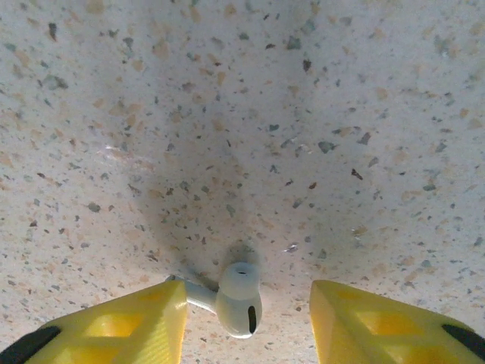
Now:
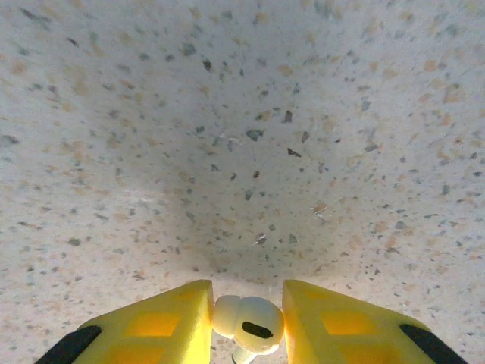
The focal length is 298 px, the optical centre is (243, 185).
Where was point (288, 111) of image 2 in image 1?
[367, 134]
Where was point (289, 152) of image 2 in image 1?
[353, 173]
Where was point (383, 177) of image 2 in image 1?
[429, 217]
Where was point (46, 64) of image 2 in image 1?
[130, 11]
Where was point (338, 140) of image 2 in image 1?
[402, 173]
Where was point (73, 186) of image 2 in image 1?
[113, 149]
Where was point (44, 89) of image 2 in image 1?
[117, 38]
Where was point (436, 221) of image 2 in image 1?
[458, 267]
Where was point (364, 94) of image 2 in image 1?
[444, 136]
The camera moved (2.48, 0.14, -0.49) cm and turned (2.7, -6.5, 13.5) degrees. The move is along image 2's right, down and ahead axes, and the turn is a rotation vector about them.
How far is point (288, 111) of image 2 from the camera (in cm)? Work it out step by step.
Same point in image 1: (367, 134)
Lens distortion: small
Corrected for the turn = (367, 134) rotated by (-2.7, 6.5, -13.5) degrees = (392, 113)
Parallax in x = 392 - 288 = 104 px
Pixels from centre = 392 - 243 = 149 px
Depth = (focal length · move right - pixels from centre · move ahead) / parallax = (298 · 2.48 - 149 · (-0.49)) / 104 = (739.04 - (-73.01)) / 104 = 812.05 / 104 = 7.8 cm
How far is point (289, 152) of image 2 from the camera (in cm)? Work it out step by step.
Same point in image 1: (353, 173)
Lens distortion: small
Corrected for the turn = (353, 173) rotated by (-2.7, 6.5, -13.5) degrees = (388, 156)
Parallax in x = 388 - 289 = 99 px
Pixels from centre = 388 - 243 = 145 px
Depth = (focal length · move right - pixels from centre · move ahead) / parallax = (298 · 2.48 - 145 · (-0.49)) / 99 = (739.04 - (-71.05)) / 99 = 810.09 / 99 = 8.2 cm
